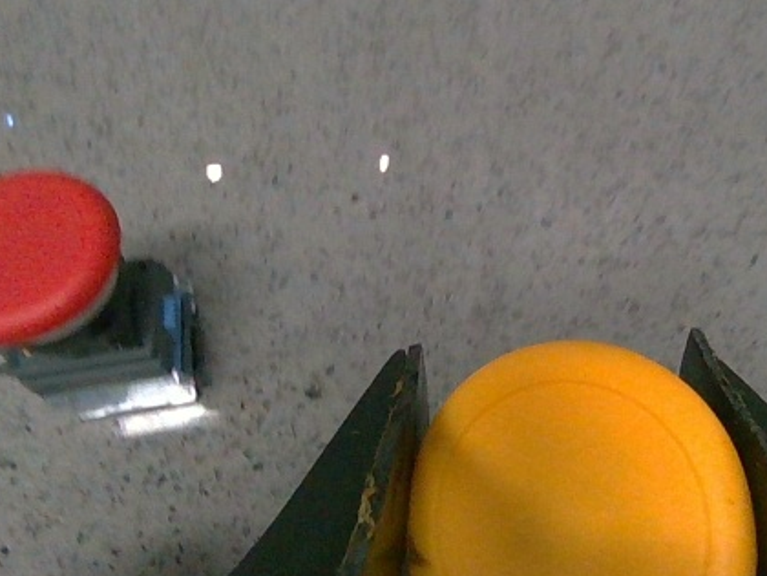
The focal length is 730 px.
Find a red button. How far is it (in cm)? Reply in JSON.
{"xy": [22, 256], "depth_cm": 14.1}
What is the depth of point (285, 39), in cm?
27.1
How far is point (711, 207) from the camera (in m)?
0.247
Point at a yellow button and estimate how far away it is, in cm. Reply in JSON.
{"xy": [581, 501], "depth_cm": 7.5}
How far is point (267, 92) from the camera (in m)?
0.257
